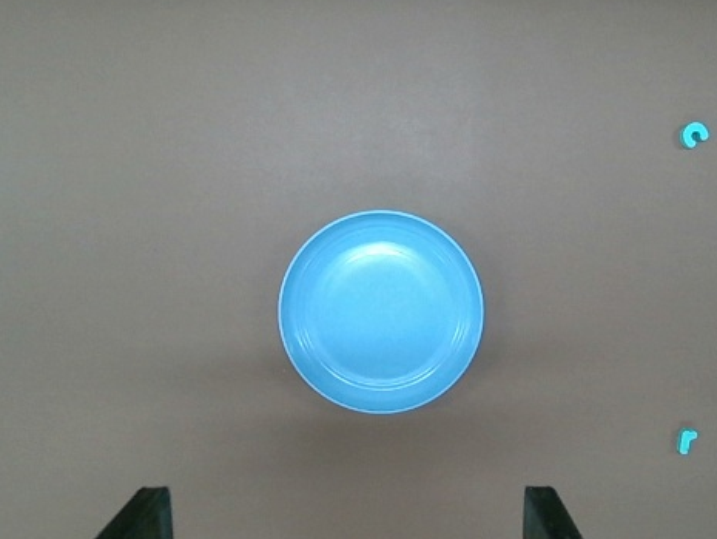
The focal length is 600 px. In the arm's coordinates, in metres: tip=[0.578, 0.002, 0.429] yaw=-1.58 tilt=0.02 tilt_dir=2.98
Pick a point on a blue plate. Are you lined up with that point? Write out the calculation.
Blue plate: at (378, 309)
Going straight down, the gripper lands at: (378, 291)
Gap right in the image ≈ -0.001 m
Gap up in the image ≈ -0.017 m
Image right, in the arm's axes = (cos(yaw), sin(yaw)) = (cos(-1.58), sin(-1.58)) = (-0.009, -1.000)
Image up, in the arm's axes = (-sin(yaw), cos(yaw)) = (1.000, -0.009)
Move = gap right × image right + gap up × image up = -0.001 × (-0.009, -1.000) + (-0.017) × (1.000, -0.009) = (-0.017, 0.001) m
Goal = tip + move = (0.578, 0.002) + (-0.017, 0.001) = (0.561, 0.003) m
Distance to move = √((-0.017)² + 0.001²) = 0.017 m
Lined up (within 0.02 m)? 0.017 < 0.02, so yes
